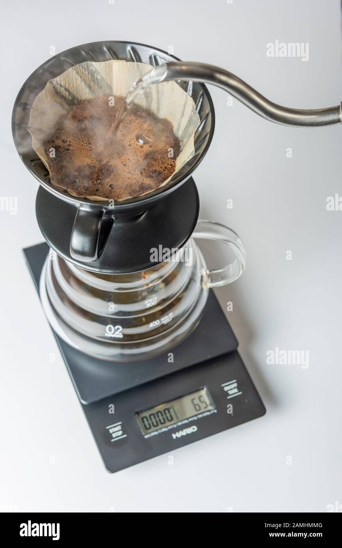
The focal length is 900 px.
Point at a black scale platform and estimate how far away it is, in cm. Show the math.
Position in the image: (160, 387)
Opposite edges: (71, 377), (260, 400)
Apparent span = √((260 − 71)² + (400 − 377)²) = 190 px
Real span ≈ 13.5 cm
Distance = focal length × real span ÷ apparent span = 900 × 13.5 ÷ 190 = 63.9 cm
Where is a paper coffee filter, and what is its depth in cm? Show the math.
Position in the image: (109, 86)
Opposite edges: (36, 98), (195, 108)
Apparent span = √((195 − 36)² + (108 − 98)²) = 159 px
Real span ≈ 9.4 cm
Distance = focal length × real span ÷ apparent span = 900 × 9.4 ÷ 159 = 53.2 cm
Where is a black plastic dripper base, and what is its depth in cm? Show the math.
Position in the image: (123, 230)
Opposite edges: (43, 235), (195, 223)
Apparent span = √((195 − 43)² + (235 − 223)²) = 152 px
Real span ≈ 8.9 cm
Distance = focal length × real span ÷ apparent span = 900 × 8.9 ÷ 152 = 52.7 cm
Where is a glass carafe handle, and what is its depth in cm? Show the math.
Position in the image: (229, 241)
Opposite edges: (212, 220), (230, 282)
Apparent span = √((230 − 212)² + (282 − 220)²) = 65 px
Real span ≈ 4.3 cm
Distance = focal length × real span ÷ apparent span = 900 × 4.3 ÷ 65 = 59.5 cm
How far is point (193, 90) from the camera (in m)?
0.51
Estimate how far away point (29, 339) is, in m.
0.67
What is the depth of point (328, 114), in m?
0.47
